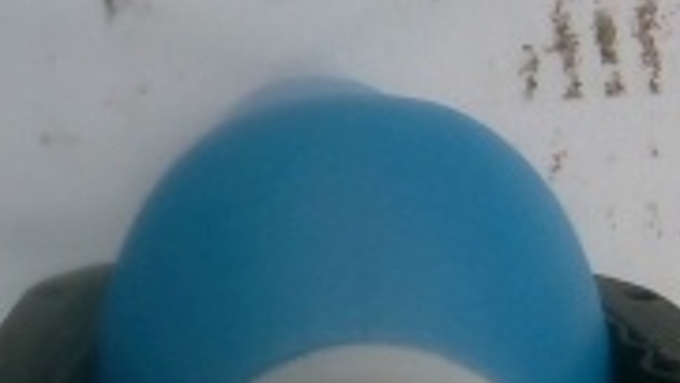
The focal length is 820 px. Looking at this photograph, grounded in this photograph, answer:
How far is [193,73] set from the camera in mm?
231

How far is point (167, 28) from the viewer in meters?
0.23

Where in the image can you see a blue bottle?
(347,272)

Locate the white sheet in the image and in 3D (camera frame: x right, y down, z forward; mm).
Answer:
(208, 46), at (-37, -40, 230)

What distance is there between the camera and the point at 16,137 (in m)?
0.23

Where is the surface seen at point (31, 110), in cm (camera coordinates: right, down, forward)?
(-8.8, -2.3, 22.9)

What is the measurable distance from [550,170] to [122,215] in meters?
0.12

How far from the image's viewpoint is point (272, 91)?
23.3 cm

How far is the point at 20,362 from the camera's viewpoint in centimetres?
7.8

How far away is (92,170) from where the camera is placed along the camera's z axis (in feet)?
0.76

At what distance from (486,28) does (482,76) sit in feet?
0.04

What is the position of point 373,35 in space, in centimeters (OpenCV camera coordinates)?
(0.9, -4.3, 23.3)

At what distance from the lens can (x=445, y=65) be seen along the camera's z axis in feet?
0.77

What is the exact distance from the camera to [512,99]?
0.780 ft
